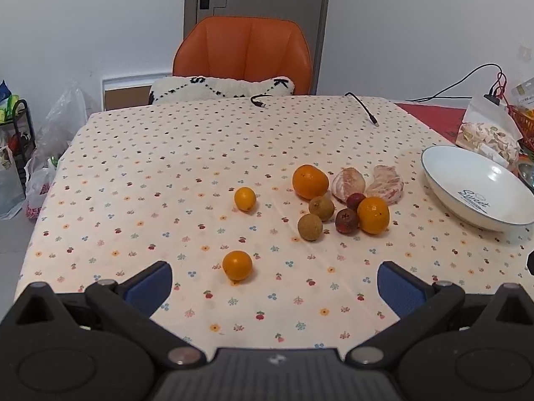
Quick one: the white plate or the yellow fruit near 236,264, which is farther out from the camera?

The white plate

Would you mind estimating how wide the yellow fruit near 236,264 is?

2.5 cm

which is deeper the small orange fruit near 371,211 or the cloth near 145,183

The cloth

